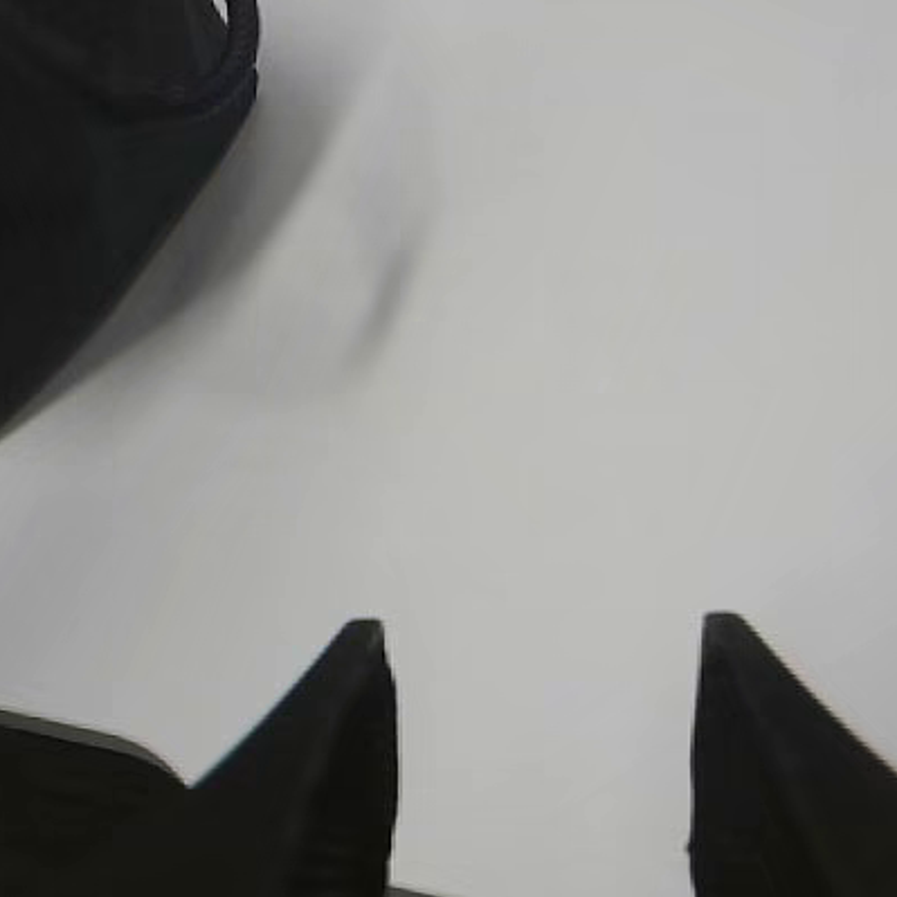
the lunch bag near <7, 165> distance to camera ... 38 centimetres.
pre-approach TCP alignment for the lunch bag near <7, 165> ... Left by 18 centimetres, up by 1 centimetre.
